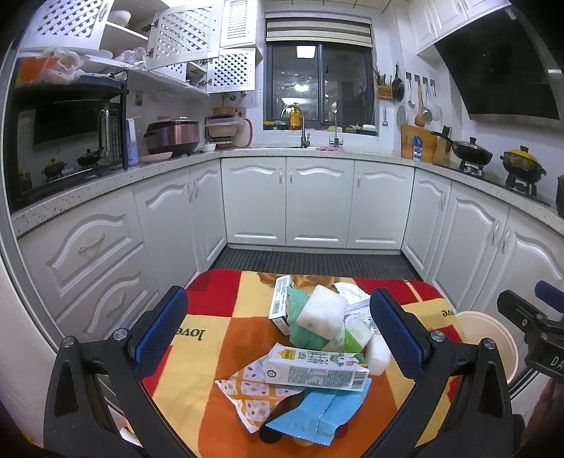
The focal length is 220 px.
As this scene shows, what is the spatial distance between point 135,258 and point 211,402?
61.4cm

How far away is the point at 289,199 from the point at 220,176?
0.510 metres

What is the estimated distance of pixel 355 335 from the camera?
0.269 metres

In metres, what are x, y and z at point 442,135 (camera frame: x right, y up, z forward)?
(0.985, 0.572, 0.943)

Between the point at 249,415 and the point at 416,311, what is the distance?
358mm

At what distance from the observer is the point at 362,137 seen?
5.739ft

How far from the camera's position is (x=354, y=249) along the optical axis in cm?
159.1

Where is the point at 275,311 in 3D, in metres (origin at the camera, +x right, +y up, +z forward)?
(-0.005, -0.127, 0.326)

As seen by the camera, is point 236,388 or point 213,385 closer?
point 236,388

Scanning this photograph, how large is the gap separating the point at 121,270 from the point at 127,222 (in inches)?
6.25

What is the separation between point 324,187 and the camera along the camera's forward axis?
4.695 ft

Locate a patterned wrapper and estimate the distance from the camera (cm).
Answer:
(250, 387), 20.5 cm

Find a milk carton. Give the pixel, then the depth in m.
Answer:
[317,371], 0.205 m

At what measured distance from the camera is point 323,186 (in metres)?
1.429

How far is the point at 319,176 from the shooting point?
4.607 feet

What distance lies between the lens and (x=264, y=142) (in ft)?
6.134

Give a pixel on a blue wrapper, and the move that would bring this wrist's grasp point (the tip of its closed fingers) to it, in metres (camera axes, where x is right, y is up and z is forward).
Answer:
(317, 414), offset (0.040, -0.154, 0.031)

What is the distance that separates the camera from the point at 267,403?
0.602 feet

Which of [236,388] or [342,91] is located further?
[342,91]

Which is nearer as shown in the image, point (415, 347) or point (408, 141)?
point (415, 347)

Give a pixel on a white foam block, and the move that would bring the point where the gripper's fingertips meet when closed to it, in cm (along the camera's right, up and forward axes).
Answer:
(323, 311), offset (5.8, -7.2, 13.8)
